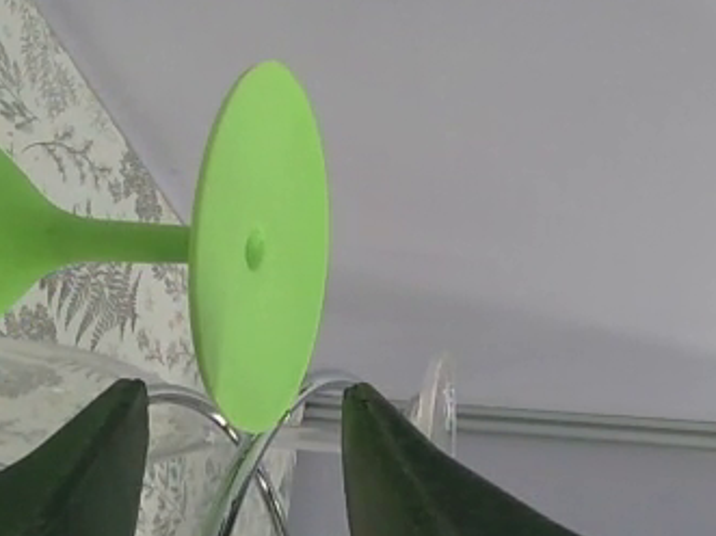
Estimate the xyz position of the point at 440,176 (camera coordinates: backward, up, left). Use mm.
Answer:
(-645, 69, -60)

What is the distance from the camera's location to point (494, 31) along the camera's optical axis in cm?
50.1

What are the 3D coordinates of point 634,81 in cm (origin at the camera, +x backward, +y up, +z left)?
(-52.6, 11.2, -16.4)

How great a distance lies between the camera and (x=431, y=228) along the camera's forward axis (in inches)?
28.12

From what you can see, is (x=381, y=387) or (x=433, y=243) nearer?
(x=433, y=243)

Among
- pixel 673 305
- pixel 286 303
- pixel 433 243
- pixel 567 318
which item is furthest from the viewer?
pixel 567 318

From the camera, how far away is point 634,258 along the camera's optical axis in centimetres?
72.1

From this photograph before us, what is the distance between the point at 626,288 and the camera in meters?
0.771

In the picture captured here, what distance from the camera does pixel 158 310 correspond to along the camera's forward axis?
68.3 cm

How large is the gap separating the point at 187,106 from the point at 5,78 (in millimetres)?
151

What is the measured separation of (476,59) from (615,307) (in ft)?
1.212

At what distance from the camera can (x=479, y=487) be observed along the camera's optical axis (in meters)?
0.097

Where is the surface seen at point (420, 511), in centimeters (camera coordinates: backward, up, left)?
(-8.9, -2.6, -0.6)

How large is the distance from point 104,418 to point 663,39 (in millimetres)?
454

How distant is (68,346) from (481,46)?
32.4 cm

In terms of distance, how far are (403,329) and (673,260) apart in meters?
0.297

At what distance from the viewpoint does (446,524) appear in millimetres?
85

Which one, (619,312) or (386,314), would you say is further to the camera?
(386,314)

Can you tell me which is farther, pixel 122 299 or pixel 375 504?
pixel 122 299

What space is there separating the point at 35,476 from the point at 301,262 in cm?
10.1

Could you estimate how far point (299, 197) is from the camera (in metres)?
0.183

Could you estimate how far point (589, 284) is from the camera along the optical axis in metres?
0.771

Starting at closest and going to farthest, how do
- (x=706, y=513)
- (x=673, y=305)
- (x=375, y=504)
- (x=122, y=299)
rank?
(x=375, y=504) < (x=122, y=299) < (x=673, y=305) < (x=706, y=513)
